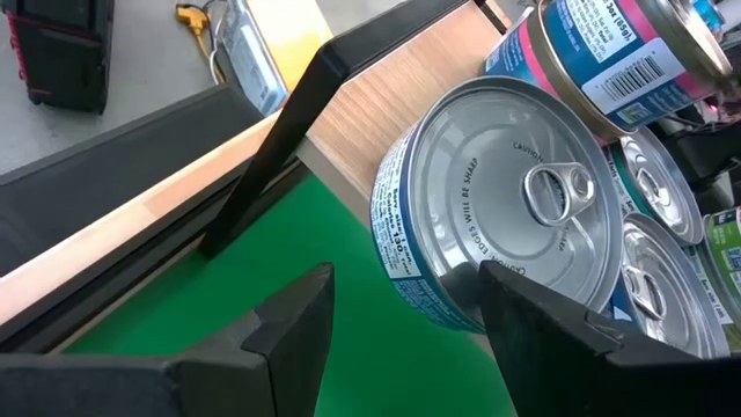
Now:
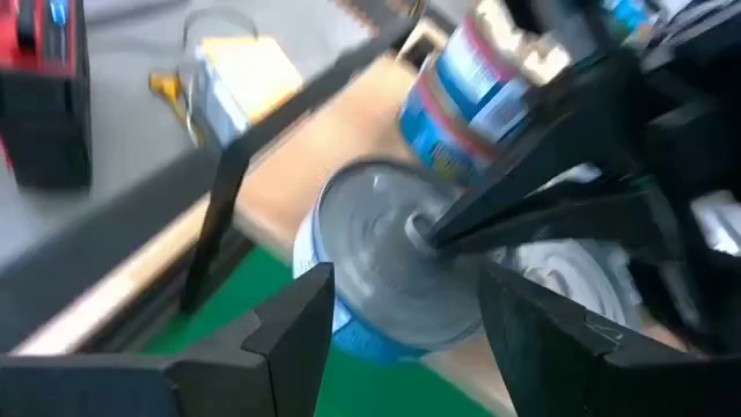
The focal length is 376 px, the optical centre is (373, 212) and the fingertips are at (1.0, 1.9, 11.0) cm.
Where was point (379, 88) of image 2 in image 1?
[461, 36]
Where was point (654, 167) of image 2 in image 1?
out of view
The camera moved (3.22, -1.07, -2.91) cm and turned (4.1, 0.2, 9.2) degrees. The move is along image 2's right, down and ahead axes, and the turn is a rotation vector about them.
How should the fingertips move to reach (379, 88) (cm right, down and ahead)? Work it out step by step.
Same point in image 1: (461, 36)
Lens distortion: small
Without the rotation = (461, 36) rotated by (-4.1, -0.2, -9.2) degrees = (431, 57)
Shift in x = 431 - 379 = 52 px
Pixels from centre = 431 - 373 = 58 px
Depth = (focal length × move right - pixels from centre × move ahead) / shift = (376 × 3.22 - 58 × (-2.91)) / 52 = (1210.72 - (-168.78)) / 52 = 1379.5 / 52 = 26.5 cm
Right of the camera = (x - centre x) × depth / focal length = (379 - 373) × 26.5 / 376 = 0.4 cm
Down from the camera = (y - centre y) × depth / focal length = (88 - 212) × 26.5 / 376 = -8.7 cm
From the fingertips = (right, down, depth) - fingertips = (0.4, -8.7, 26.5) - (1.0, 1.9, 11.0) = (-0.6, -10.6, 15.5) cm
If I closed now, would that point be between the fingertips? no
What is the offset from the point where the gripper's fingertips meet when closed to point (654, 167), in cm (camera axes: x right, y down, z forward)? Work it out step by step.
Same point in image 1: out of view, so can't triangulate
Estimated depth ≈ 12.8 cm
Right of the camera = (x - centre x) × depth / focal length = (654 - 373) × 12.8 / 376 = 9.6 cm
Down from the camera = (y - centre y) × depth / focal length = (167 - 212) × 12.8 / 376 = -1.5 cm
From the fingertips = (right, down, depth) - fingertips = (9.6, -1.5, 12.8) - (1.0, 1.9, 11.0) = (8.6, -3.4, 1.8) cm
If I closed now, would that point be between the fingertips? no
